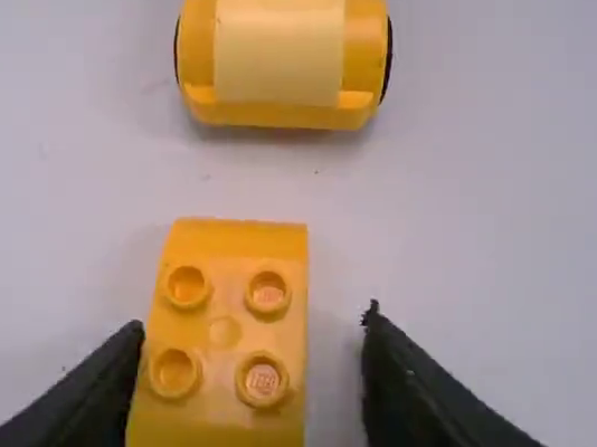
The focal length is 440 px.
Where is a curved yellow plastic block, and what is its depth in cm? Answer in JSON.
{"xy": [224, 362], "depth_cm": 8.0}
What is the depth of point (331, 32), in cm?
10.4
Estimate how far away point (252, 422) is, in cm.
7.6
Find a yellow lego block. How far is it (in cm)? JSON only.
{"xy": [283, 44], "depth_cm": 10.5}
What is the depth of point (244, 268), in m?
0.089
